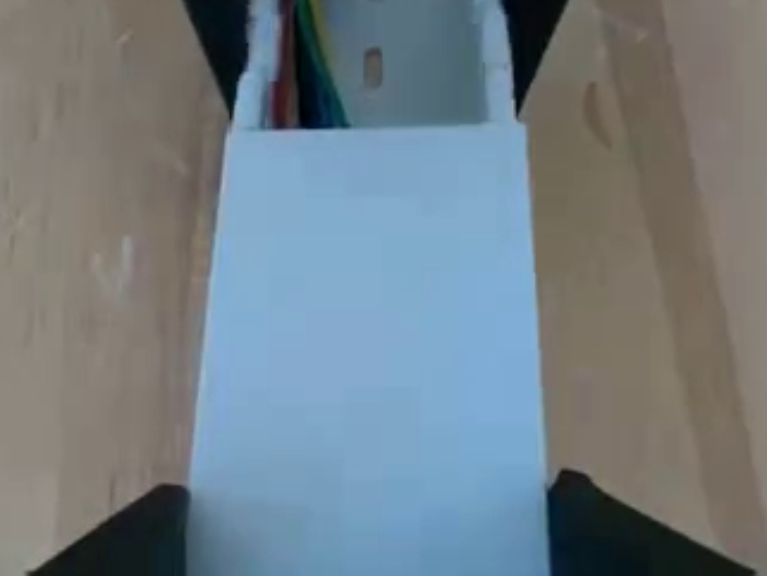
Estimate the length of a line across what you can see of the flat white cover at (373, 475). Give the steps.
Actual span ≈ 4.5 cm
Endpoints: (192, 475), (543, 475)
Span in pixels = 543 − 192 = 351 px
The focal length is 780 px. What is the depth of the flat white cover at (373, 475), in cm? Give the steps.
Distance = focal length × actual span ÷ span in pixels = 780 × 4.5 ÷ 351 = 10.0 cm
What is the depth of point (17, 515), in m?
0.156
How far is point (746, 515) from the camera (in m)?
0.142
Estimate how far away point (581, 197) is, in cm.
17.0
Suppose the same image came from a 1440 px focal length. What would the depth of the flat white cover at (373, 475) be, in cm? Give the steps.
Distance = focal length × actual span ÷ span in pixels = 1440 × 4.5 ÷ 351 = 18.5 cm
